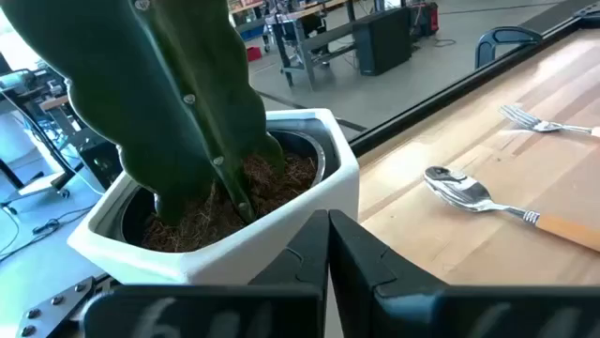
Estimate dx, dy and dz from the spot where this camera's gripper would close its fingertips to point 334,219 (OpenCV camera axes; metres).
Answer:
(0.000, -0.004, -0.013)

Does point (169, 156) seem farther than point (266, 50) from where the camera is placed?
No

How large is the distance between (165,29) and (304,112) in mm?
115

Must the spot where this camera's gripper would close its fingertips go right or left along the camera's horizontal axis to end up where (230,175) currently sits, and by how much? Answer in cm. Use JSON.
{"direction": "left", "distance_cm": 4.3}

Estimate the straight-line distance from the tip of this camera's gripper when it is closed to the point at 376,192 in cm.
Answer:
23.1

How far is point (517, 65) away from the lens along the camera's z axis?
50.5cm

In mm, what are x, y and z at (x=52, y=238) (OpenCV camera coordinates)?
(-1834, 496, 2212)

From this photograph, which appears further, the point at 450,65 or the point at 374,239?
the point at 450,65

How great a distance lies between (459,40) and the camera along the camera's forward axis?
3.61 metres

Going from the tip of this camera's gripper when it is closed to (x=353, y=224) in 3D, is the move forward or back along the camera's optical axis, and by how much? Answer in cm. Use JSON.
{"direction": "back", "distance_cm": 1.9}

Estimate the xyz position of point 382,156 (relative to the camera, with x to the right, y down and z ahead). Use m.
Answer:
(0.102, -0.019, 0.384)

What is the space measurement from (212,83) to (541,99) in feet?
1.46

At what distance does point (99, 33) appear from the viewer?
0.331 ft

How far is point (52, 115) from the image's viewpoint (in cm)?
244.4

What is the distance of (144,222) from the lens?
6.50 inches

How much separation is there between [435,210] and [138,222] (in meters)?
0.24

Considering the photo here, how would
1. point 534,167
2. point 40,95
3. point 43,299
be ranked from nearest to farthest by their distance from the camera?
point 534,167 < point 43,299 < point 40,95

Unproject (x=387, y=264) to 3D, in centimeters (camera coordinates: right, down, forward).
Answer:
(1.9, 2.0, 6.6)

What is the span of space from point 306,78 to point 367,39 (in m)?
1.03

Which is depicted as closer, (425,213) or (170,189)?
(170,189)

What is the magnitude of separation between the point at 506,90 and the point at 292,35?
3.44 metres

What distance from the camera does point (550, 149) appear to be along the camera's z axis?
0.31 metres

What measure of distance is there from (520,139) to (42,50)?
0.41 m

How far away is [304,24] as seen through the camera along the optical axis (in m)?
3.40

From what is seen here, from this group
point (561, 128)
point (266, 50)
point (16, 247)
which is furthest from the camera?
point (266, 50)

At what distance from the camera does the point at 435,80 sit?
9.353 ft

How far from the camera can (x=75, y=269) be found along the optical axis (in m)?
1.81
